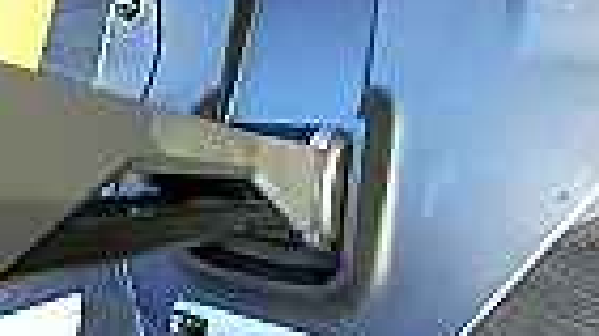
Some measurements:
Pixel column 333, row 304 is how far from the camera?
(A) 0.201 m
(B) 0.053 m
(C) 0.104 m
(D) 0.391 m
(D)
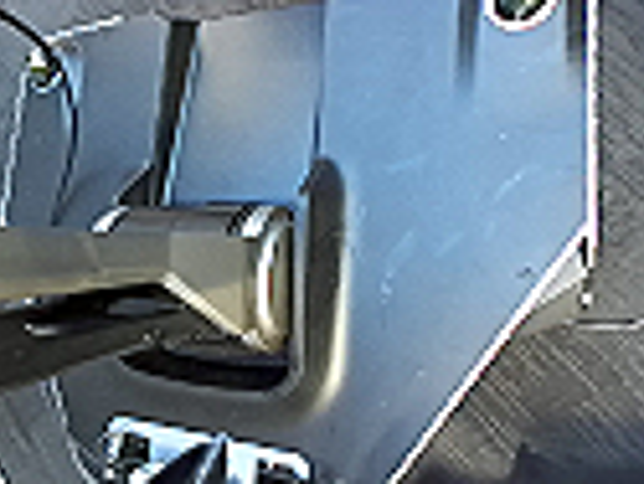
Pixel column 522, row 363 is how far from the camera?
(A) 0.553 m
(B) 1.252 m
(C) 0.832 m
(A)
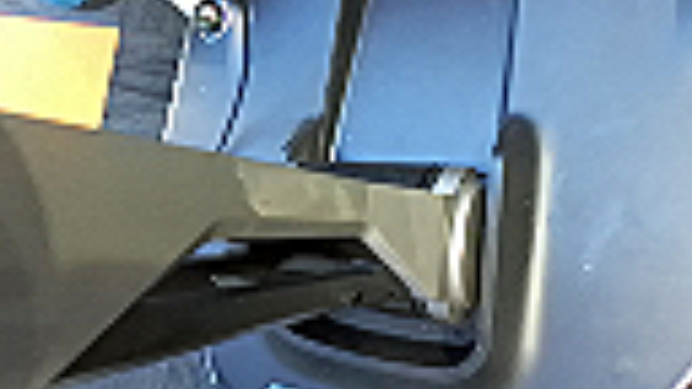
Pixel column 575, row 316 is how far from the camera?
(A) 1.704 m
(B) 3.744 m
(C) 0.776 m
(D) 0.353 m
(D)
